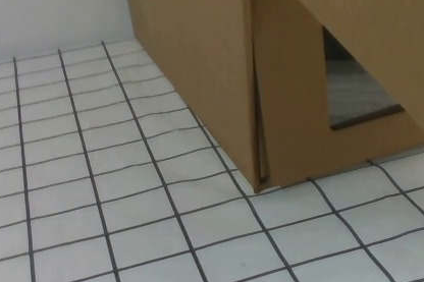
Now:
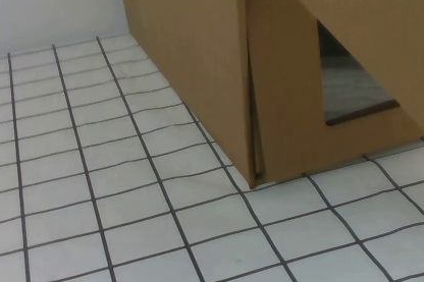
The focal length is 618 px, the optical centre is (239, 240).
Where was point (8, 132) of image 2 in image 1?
[14, 136]
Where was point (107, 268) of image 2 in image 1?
[112, 272]
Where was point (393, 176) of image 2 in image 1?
[398, 181]
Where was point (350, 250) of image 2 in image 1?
[354, 255]
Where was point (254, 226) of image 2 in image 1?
[258, 230]
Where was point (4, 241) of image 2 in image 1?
[10, 245]
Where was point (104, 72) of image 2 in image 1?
[109, 77]
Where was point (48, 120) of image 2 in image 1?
[53, 124]
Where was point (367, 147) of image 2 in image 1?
[371, 151]
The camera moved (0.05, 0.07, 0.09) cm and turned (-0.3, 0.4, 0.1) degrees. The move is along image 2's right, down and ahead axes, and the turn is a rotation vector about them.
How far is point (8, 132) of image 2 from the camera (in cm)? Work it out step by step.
In image 1: (14, 136)
Lens distortion: small
With the camera's turn undone = (14, 136) rotated by (0.3, -0.4, -0.1) degrees = (9, 133)
Disparity in x = 9 − 8 = 1 px, too small to triangulate
Estimated depth ≈ 56.1 cm
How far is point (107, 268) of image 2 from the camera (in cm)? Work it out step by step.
In image 1: (112, 272)
Lens distortion: small
With the camera's turn undone = (112, 272) rotated by (0.3, -0.4, -0.1) degrees = (108, 269)
Disparity in x = 108 − 107 = 1 px, too small to triangulate
Estimated depth ≈ 38.9 cm
